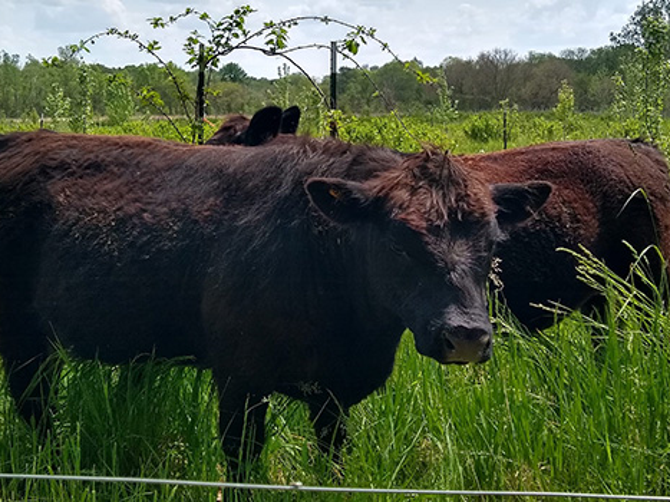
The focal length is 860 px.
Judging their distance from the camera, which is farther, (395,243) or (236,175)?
(236,175)

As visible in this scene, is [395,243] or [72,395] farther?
[72,395]

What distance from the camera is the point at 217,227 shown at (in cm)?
380

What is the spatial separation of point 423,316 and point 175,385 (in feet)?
4.57

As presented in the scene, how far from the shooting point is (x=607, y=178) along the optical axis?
219 inches

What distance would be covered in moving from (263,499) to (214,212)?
1282mm

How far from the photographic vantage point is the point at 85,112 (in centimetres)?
1084

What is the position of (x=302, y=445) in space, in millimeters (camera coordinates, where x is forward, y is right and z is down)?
(3927, -152, 893)

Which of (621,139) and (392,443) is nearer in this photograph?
(392,443)

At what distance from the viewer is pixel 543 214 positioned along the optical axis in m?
5.27

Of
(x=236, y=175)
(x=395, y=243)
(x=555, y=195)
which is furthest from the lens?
(x=555, y=195)

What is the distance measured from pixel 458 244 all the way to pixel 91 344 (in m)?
1.86

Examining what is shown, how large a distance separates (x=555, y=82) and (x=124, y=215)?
196 ft

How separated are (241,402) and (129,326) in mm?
715

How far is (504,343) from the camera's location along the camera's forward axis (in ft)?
14.2

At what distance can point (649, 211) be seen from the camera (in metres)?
5.58

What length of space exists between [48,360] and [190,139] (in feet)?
13.8

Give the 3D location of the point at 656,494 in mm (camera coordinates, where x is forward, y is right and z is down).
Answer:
(3279, 1229, 930)

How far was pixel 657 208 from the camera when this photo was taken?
562 cm

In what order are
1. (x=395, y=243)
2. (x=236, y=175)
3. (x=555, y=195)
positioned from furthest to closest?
1. (x=555, y=195)
2. (x=236, y=175)
3. (x=395, y=243)

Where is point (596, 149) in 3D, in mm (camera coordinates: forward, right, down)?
(5690, 1734, -672)

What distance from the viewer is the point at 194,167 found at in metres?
4.09

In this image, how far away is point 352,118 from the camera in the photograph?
25.1ft
